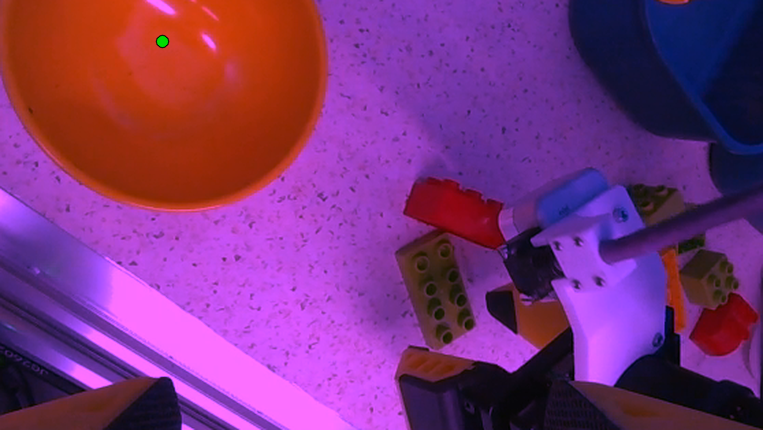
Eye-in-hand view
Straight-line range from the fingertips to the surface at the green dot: 19 cm.
